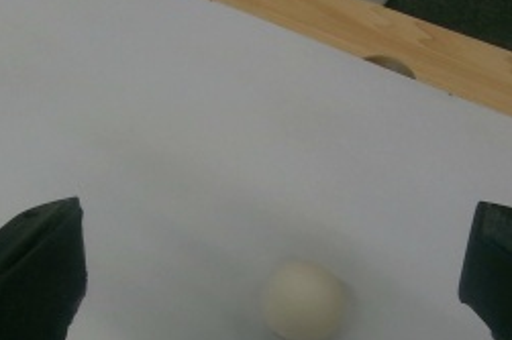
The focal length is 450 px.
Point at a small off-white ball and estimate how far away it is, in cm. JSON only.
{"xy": [302, 300], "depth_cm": 19.5}
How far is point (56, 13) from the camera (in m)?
0.35
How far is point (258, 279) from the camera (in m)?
0.24
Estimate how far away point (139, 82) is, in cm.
31.1
